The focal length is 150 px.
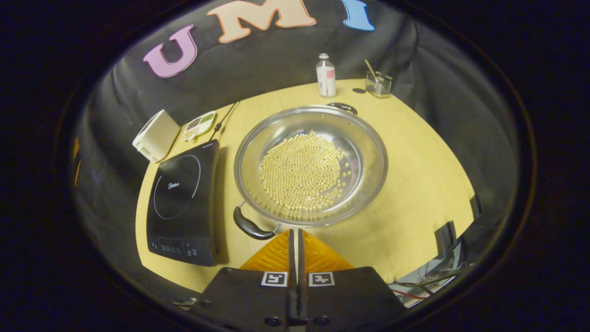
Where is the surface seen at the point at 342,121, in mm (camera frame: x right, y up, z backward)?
(95, 109, -275)

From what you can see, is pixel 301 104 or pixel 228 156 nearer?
pixel 228 156

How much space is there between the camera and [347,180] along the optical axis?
0.859 feet

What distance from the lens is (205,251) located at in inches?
7.00

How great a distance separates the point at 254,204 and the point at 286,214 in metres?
0.05

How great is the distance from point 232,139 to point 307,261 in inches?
17.20

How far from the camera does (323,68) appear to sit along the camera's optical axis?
1.176 feet

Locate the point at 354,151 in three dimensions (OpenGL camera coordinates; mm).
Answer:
(114, 40, -271)

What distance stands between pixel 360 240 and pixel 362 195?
9.1cm

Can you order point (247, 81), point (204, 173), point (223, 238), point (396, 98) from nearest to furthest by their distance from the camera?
1. point (223, 238)
2. point (204, 173)
3. point (396, 98)
4. point (247, 81)

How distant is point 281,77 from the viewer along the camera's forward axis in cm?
51.1

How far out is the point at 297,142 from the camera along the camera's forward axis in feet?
1.04

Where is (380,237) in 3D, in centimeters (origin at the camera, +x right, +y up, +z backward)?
(14.8, -13.6, -20.2)

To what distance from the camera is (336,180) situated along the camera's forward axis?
26.9 cm

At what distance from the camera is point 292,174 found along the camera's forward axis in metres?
0.29

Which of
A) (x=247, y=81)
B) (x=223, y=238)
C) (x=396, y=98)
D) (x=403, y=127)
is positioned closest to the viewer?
(x=223, y=238)

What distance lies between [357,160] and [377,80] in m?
0.42

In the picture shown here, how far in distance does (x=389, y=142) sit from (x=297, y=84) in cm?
48.8

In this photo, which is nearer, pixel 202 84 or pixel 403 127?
pixel 403 127

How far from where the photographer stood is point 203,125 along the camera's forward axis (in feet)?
1.56

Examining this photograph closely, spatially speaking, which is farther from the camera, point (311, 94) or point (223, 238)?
point (311, 94)

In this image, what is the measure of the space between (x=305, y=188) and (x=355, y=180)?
9.3 centimetres

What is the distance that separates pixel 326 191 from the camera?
262 mm
